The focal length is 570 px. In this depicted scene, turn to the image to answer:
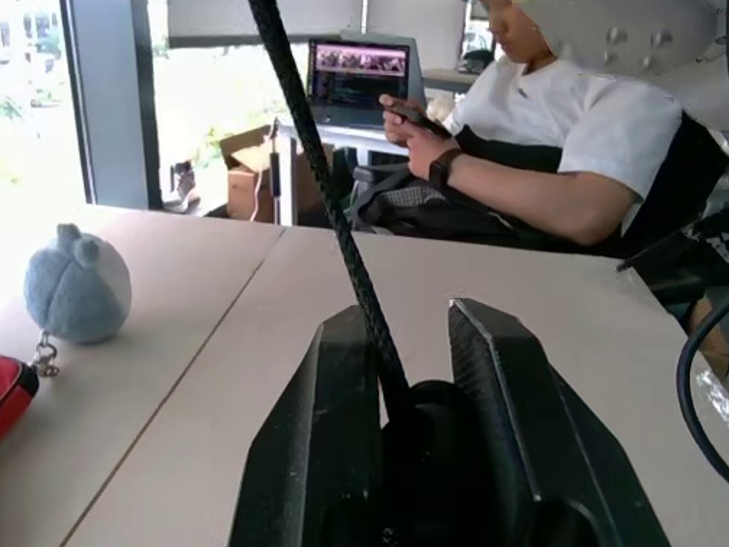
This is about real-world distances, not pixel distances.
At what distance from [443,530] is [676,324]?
498 millimetres

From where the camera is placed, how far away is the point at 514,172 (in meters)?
0.848

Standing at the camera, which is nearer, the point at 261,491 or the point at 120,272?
the point at 261,491

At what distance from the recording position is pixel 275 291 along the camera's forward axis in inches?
19.17

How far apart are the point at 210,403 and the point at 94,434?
6.7cm

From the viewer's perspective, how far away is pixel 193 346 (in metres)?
0.400

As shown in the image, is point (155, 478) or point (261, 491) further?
point (155, 478)

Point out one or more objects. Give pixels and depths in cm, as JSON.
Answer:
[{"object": "grey fuzzy ball", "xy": [75, 284], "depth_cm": 35.7}, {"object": "seated person", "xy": [537, 151], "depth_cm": 88.4}]

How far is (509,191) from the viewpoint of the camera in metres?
0.839

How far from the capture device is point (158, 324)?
423 millimetres

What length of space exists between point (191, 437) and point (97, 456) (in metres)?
0.050

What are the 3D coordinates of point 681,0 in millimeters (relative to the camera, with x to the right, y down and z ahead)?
(104, -90, 189)

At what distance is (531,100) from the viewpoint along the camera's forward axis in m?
0.913

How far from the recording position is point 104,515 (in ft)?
0.870

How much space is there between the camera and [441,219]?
869 millimetres

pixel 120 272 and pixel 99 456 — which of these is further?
pixel 120 272

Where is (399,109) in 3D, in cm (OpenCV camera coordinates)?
(5.6, -26.2, 91.6)

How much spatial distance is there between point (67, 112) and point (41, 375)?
3.592 ft
